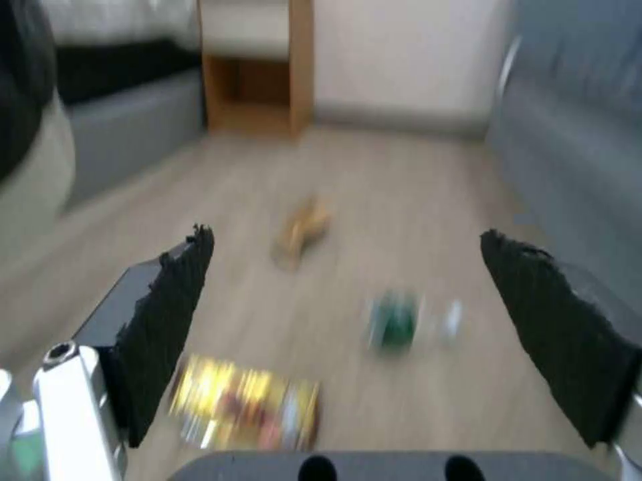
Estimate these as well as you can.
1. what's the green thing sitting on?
the light wood-look floor
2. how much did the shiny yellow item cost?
Can't tell its price from a photo.
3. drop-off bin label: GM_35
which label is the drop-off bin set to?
The drop-off bin label is GM_35.
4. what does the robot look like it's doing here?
It looks like it's moving with its gripper open to pick up items scattered on the floor.
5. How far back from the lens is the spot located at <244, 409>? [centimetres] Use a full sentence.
Relative to the camera, the spot located at <244, 409> sits at a depth of 45.1 centimetres.
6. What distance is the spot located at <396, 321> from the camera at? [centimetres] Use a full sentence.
In camera coordinates, the spot located at <396, 321> has a depth of 51.2 centimetres.
